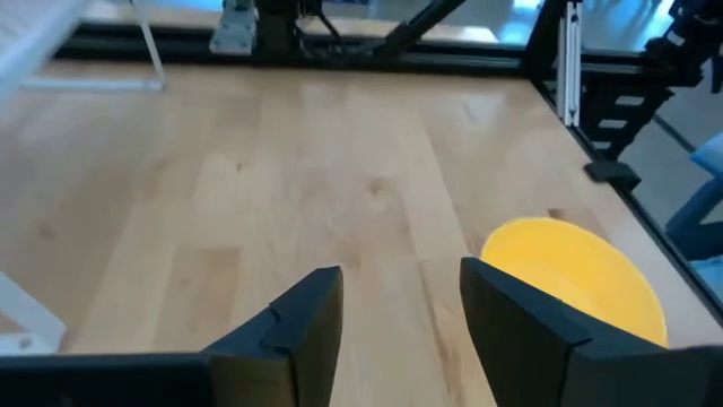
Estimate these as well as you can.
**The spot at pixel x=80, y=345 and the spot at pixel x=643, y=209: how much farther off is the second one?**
Estimated 13.9 cm.

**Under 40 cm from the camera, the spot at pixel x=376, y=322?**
yes

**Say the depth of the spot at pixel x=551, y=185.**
The spot at pixel x=551, y=185 sits about 38.1 cm away.

